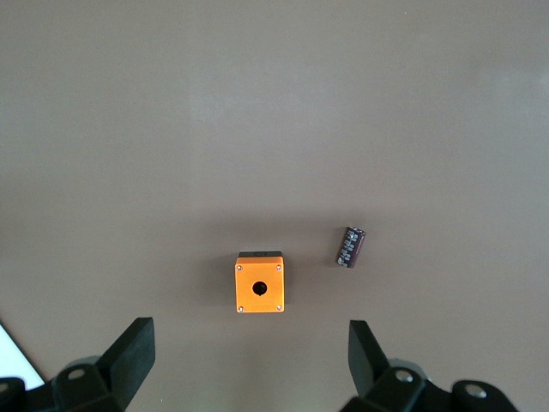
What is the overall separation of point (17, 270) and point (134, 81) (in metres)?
0.37

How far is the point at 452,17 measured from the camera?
1.645ft

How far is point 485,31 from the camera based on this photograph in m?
0.51

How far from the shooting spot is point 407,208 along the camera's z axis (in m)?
0.55

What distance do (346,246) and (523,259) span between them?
315mm

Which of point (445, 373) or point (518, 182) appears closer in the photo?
point (518, 182)

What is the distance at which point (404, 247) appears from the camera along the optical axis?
0.56 meters

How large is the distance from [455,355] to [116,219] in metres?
0.64

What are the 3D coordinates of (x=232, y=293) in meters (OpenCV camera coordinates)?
(-0.075, 0.146, 0.567)

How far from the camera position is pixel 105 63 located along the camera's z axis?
1.643 feet

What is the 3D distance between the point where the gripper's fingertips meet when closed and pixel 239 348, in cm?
46.5

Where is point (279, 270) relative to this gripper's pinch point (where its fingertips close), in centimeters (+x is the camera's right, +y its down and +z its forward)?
(1.5, 3.6, 33.7)

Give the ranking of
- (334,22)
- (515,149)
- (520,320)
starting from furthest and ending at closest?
(520,320) > (515,149) > (334,22)

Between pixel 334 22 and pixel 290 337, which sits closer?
pixel 334 22

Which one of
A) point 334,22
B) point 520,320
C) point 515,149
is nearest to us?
point 334,22

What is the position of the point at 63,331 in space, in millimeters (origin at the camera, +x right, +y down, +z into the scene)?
(-372, 217, 573)

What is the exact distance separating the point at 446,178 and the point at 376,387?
0.52 m

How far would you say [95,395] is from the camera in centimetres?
9.8

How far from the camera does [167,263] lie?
0.56 metres

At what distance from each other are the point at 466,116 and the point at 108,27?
0.57m

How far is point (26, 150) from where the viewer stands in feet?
1.70

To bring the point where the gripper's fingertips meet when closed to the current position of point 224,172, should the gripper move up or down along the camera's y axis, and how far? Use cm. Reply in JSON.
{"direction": "up", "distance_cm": 11.5}

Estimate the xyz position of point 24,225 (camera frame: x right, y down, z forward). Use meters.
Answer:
(-0.414, 0.029, 0.539)

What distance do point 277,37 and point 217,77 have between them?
0.11 meters

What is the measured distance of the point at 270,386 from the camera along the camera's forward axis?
1.964 feet

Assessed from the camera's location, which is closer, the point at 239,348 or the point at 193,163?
the point at 193,163

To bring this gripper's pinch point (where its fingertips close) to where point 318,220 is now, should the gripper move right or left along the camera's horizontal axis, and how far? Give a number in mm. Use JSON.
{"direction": "right", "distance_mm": 80}
